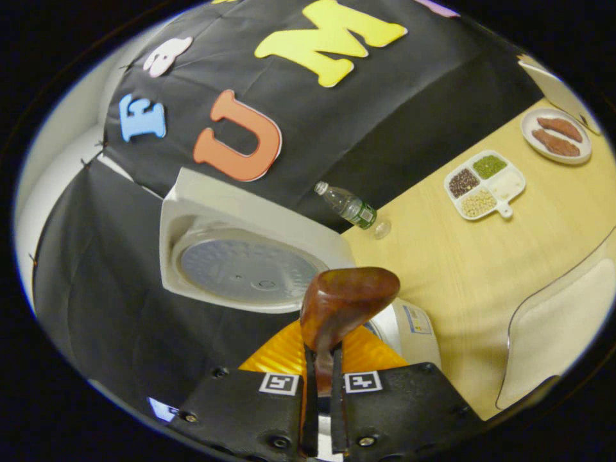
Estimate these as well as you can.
[request] The spot at pixel column 468, row 267 is further than the spot at pixel column 333, row 351 by how much? Don't use digits.
[reply] one hundred eighty-five millimetres
[request] What's the camera's distance to the spot at pixel column 430, row 194? Don't use digits.
[reply] four hundred fifty-eight millimetres
[request] What's the camera depth reading for the spot at pixel column 204, row 133? Don't use digits.
[reply] five hundred fifty-nine millimetres
